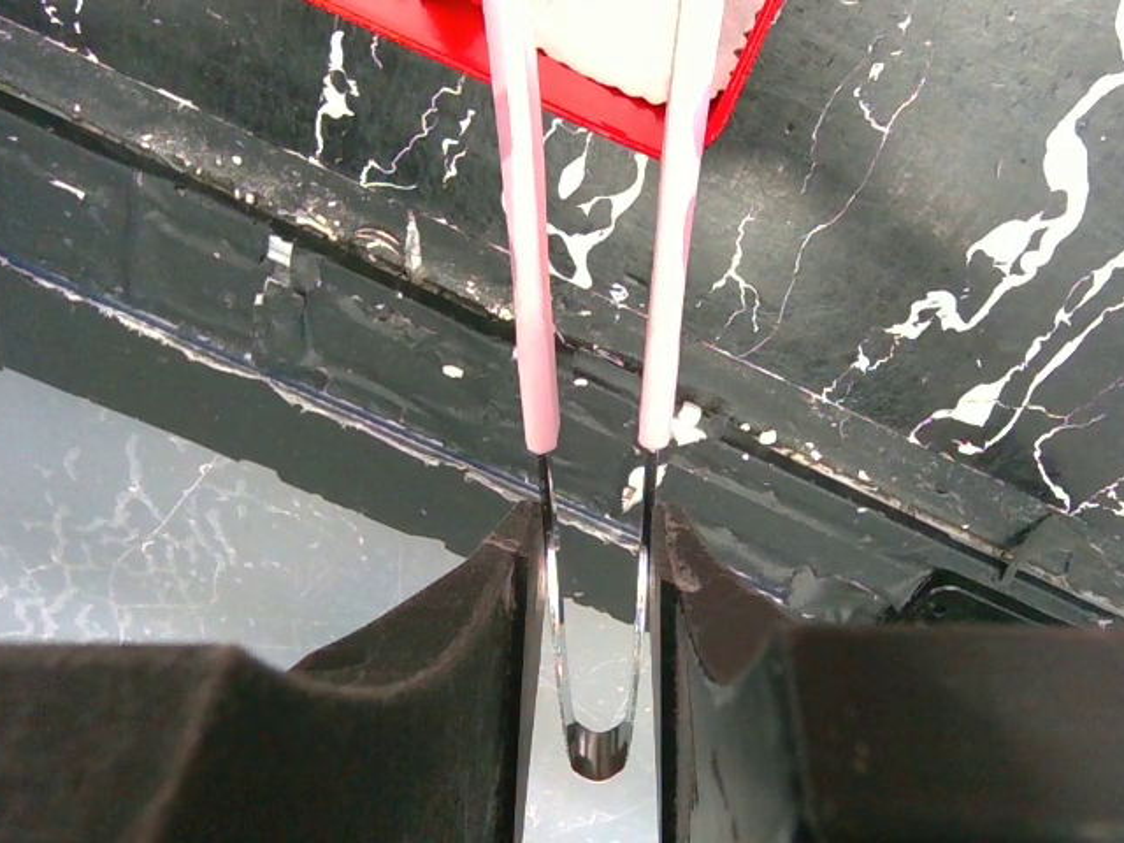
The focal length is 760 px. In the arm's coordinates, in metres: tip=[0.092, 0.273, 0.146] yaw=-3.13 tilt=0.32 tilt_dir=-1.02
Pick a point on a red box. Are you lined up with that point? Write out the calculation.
Red box: at (583, 95)
Spot straight below the gripper: (676, 259)
Offset right in the image ≈ -0.022 m
Offset up in the image ≈ 0.058 m
Image right, in the arm's axes = (cos(yaw), sin(yaw)) = (cos(-3.13), sin(-3.13)) = (-1.000, -0.012)
Image up, in the arm's axes = (-sin(yaw), cos(yaw)) = (0.012, -1.000)
Move = offset right × image right + offset up × image up = -0.022 × (-1.000, -0.012) + 0.058 × (0.012, -1.000) = (0.023, -0.058) m
Goal = tip + move = (0.092, 0.273) + (0.023, -0.058) = (0.115, 0.215) m
Length of the move = √(0.023² + (-0.058)²) = 0.062 m
Lined up (within 0.02 m)? 0.062 ≥ 0.02, so no
